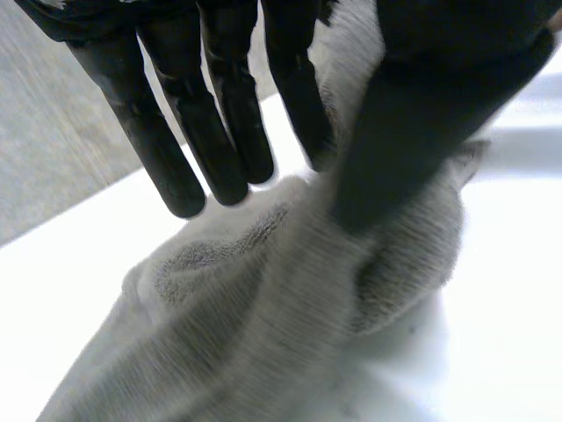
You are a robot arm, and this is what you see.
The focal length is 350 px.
### Which is more close to camera, the spot at pixel (155, 233) or the spot at pixel (36, 198)?
spot at pixel (155, 233)

### So how far away from us is the spot at pixel (88, 251) in this picture, in meters?
0.468

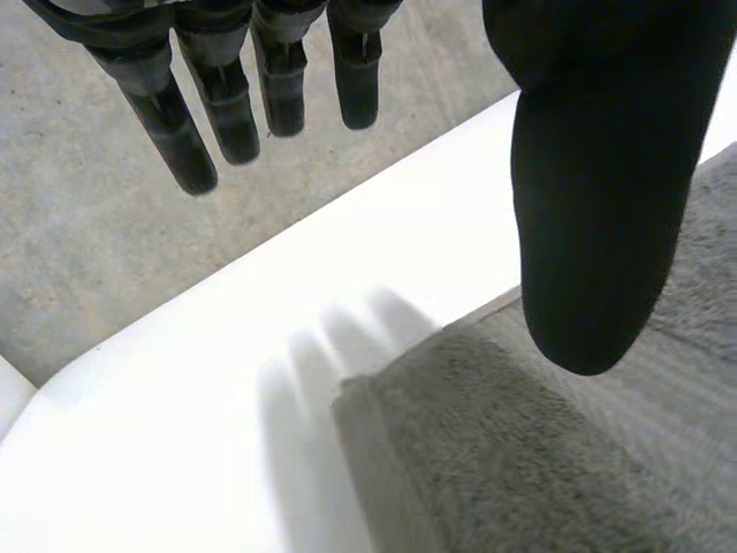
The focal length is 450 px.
### Which is more close to camera, the spot at pixel (290, 455) or the spot at pixel (494, 166)?
spot at pixel (290, 455)

### So how far away from us is the spot at pixel (336, 160) in this picture, in meters?
0.529

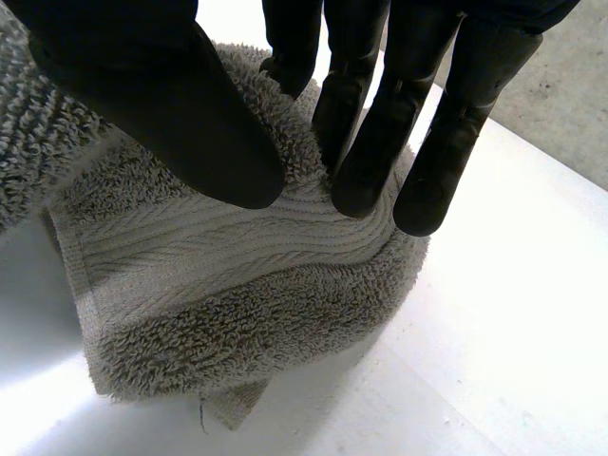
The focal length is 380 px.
### Which is more close to camera, the spot at pixel (603, 222) or the spot at pixel (530, 106)?
spot at pixel (603, 222)

### So how far away from us is the spot at pixel (496, 106) in this picture, in meters?
0.598

